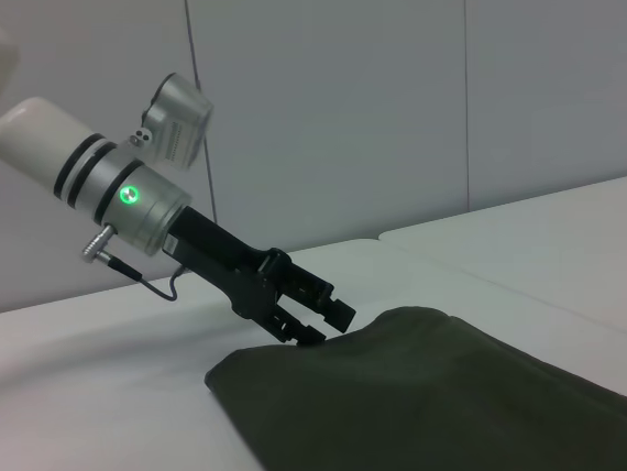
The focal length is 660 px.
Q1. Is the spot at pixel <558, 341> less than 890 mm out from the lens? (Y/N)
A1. Y

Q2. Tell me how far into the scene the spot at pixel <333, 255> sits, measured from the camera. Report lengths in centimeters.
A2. 83.8

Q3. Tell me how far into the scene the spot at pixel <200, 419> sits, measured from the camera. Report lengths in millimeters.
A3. 472

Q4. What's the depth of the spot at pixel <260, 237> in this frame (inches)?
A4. 34.0

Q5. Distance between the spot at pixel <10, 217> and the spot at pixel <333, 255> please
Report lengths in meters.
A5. 0.375

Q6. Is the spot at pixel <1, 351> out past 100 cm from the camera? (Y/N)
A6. N

